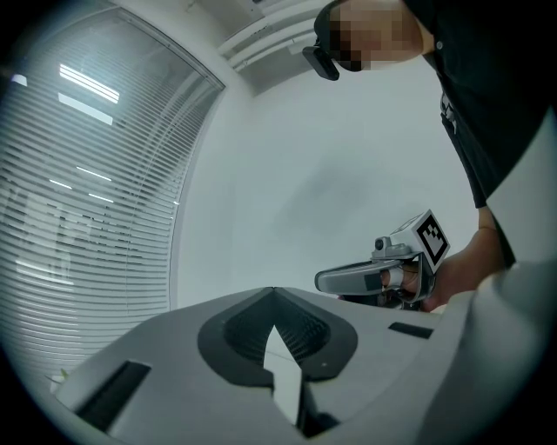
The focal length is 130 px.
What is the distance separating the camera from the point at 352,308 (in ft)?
0.21

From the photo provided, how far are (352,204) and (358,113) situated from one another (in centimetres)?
48.9

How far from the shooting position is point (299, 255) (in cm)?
51.4

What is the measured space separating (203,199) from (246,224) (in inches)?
9.82

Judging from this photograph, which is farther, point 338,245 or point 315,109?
point 315,109

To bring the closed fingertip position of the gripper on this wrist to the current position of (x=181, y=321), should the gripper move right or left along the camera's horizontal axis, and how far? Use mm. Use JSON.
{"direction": "left", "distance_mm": 58}

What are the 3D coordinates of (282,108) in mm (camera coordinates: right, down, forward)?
(32, -786, 726)

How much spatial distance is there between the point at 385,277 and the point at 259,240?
0.54 meters

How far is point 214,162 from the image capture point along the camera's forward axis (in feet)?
2.08

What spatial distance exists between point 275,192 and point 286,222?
162mm

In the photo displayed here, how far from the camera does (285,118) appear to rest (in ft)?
2.26

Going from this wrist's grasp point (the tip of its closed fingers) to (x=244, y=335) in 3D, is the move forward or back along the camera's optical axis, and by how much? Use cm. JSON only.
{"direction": "back", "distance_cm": 4.4}

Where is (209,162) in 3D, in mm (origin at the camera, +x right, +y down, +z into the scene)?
(-357, -315, 605)

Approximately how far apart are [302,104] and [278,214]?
0.72 metres

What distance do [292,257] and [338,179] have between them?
0.37 metres

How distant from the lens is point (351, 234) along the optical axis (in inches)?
17.18

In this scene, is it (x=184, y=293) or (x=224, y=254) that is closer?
(x=184, y=293)

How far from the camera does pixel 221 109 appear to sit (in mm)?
671

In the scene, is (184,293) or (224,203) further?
(224,203)

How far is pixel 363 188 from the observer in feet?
1.43

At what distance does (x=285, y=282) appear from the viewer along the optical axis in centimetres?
52.3

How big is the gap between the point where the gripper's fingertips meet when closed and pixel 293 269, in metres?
0.43

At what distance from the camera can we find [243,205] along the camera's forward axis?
2.326ft

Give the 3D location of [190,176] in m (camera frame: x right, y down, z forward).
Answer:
(-0.400, -0.212, 0.518)

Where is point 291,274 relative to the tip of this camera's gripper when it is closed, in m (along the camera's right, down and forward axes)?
(0.051, 0.158, 0.406)
